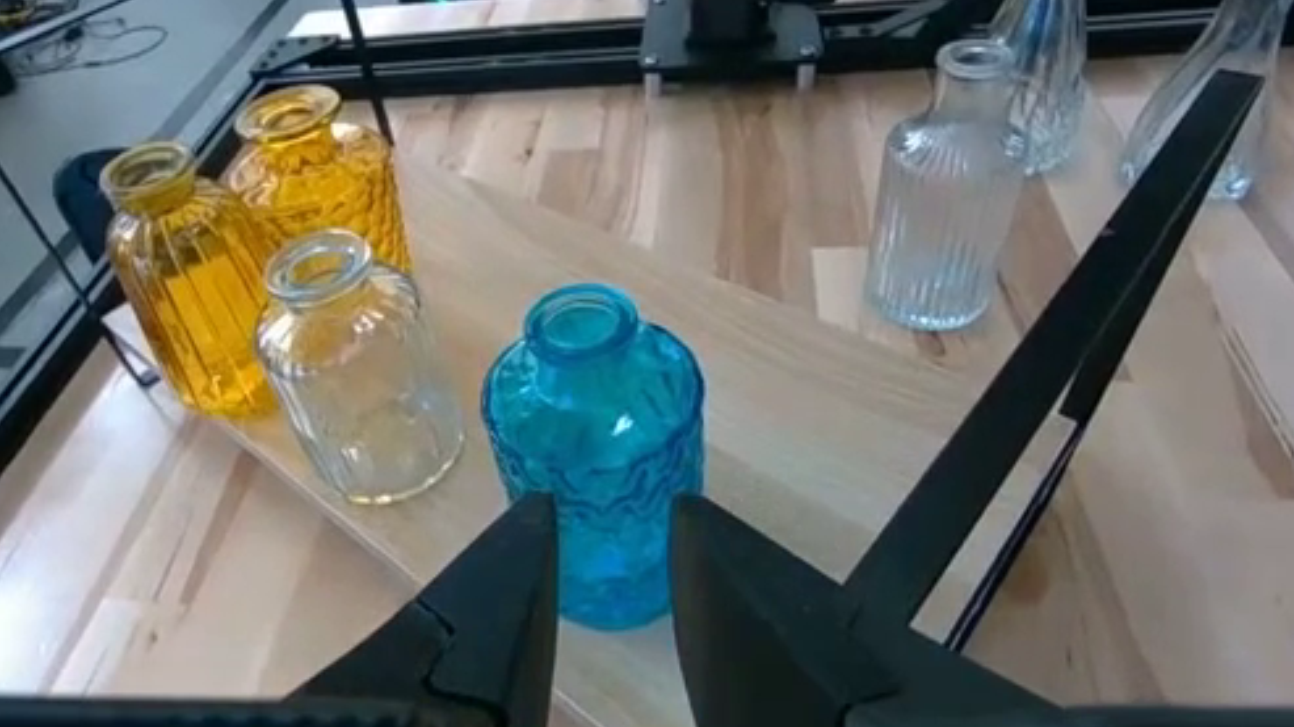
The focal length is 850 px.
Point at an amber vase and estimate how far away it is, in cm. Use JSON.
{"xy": [192, 248], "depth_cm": 32.6}
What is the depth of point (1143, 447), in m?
0.351
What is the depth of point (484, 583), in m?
0.077
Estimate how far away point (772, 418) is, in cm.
33.1
